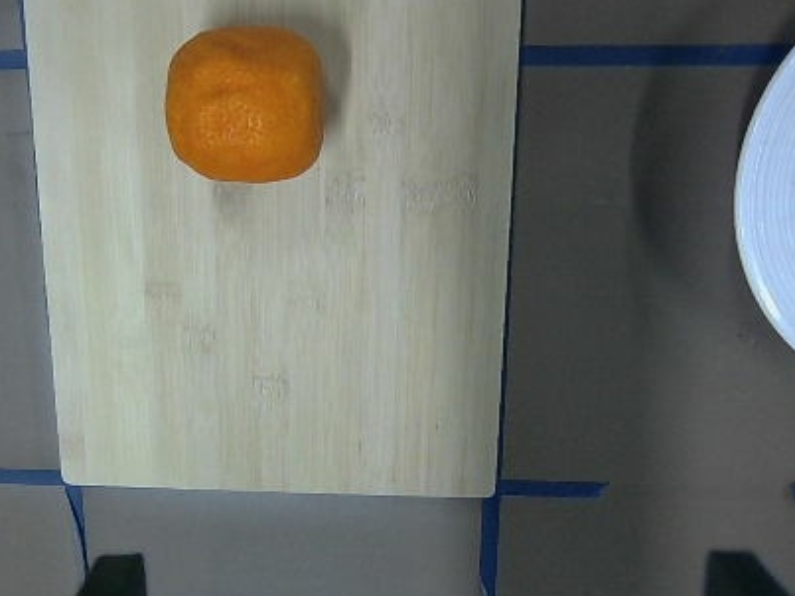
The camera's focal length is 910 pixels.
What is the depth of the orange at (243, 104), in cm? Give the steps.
Actual span ≈ 6.9 cm
Edges: (164, 104), (322, 104)
Span in pixels = 322 − 164 = 158 px
Distance = focal length × actual span ÷ span in pixels = 910 × 6.9 ÷ 158 = 39.7 cm
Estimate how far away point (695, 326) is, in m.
0.48
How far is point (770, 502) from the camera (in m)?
0.51
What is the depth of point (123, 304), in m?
0.49
